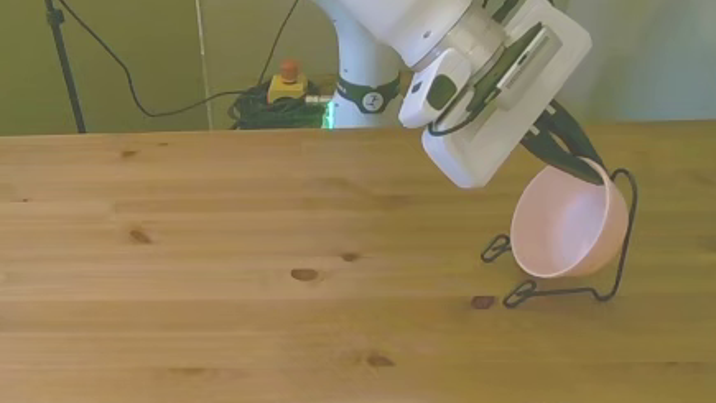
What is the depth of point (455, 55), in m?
0.60
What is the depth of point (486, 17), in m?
0.61
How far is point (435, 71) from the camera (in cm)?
60.5
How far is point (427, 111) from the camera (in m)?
0.60
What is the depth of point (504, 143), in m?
0.62
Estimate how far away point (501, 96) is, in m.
0.63
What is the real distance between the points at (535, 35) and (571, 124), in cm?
9.4
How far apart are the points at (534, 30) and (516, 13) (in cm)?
2.7
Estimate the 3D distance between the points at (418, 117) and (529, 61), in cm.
12.9
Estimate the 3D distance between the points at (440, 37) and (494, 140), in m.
0.11
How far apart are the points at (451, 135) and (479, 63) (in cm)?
7.1
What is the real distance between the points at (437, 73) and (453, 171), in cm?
9.5
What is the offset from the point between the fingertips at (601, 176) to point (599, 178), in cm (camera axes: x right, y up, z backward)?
-0.8, -0.2, 1.2
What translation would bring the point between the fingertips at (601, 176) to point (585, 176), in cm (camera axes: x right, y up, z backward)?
-1.8, 0.0, 0.2
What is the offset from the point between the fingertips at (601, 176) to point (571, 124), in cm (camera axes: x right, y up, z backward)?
-3.5, 5.2, 1.2
